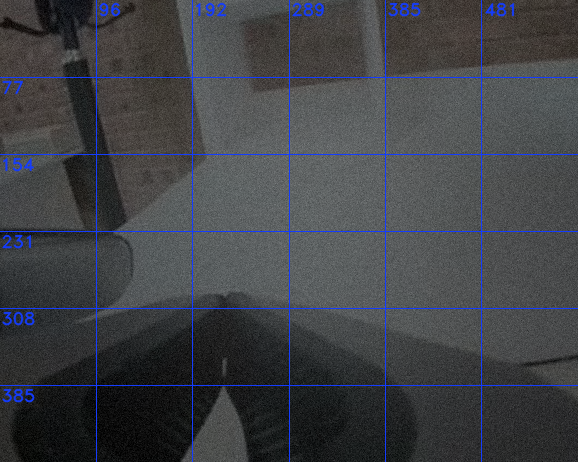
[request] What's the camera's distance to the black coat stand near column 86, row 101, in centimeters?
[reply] 52.2 centimeters or so.
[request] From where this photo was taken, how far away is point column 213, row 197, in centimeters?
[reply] About 42.0 centimeters from the camera.
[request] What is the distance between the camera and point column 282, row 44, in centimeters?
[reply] Approximately 69.6 centimeters.
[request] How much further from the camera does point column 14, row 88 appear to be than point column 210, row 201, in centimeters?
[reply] Estimated 47.6 centimeters.
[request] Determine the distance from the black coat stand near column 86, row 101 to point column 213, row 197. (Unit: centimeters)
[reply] Best guess: 36.9 centimeters.
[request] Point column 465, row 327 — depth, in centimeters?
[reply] Point column 465, row 327 sits about 22.3 centimeters away.
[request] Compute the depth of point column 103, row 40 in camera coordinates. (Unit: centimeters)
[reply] Close to 74.7 centimeters.
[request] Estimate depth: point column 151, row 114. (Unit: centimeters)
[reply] 85.1 centimeters.
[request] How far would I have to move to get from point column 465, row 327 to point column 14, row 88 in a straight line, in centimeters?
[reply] I'd say 144.9 centimeters.
